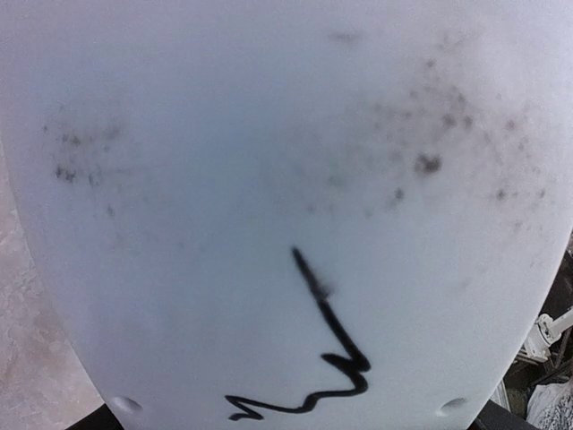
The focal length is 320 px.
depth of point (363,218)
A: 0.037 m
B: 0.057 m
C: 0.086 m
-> A
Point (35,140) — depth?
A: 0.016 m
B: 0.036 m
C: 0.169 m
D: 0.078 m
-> B
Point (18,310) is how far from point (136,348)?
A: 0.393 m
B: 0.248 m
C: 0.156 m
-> A
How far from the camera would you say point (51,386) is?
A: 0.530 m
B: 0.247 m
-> B
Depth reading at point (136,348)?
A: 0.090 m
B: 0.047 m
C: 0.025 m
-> B
